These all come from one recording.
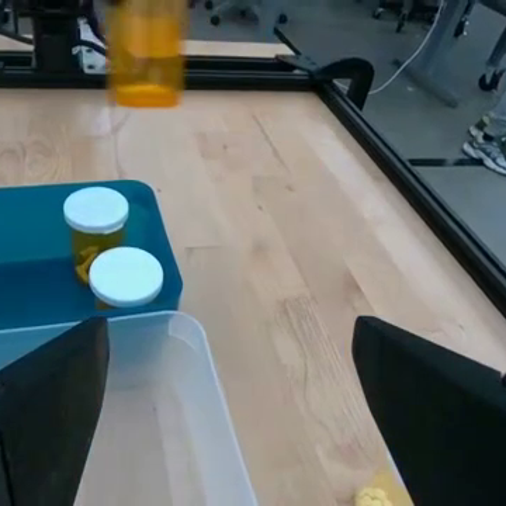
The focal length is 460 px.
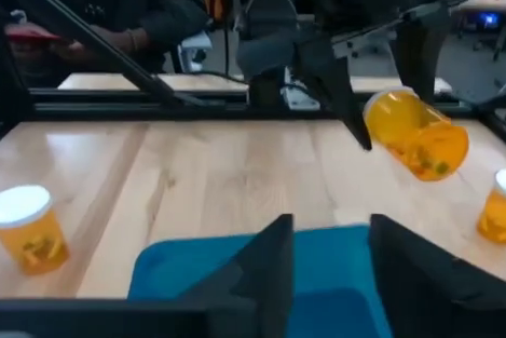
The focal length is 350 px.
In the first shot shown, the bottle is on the left.
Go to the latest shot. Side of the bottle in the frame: right.
